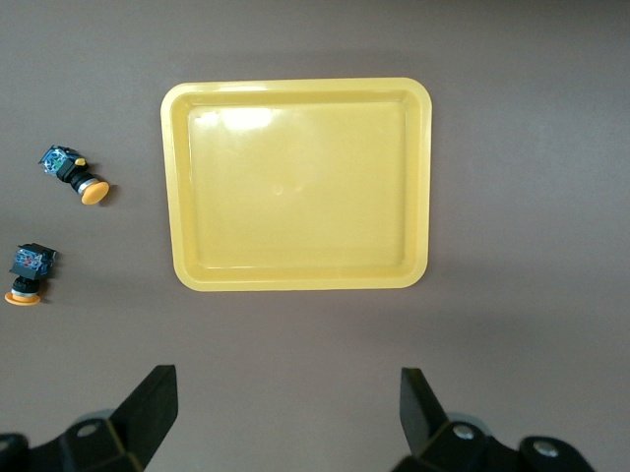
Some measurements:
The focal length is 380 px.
The real-world width of the yellow tray is close to 33.5 cm.
The depth of the yellow buttons is 50.5 cm.
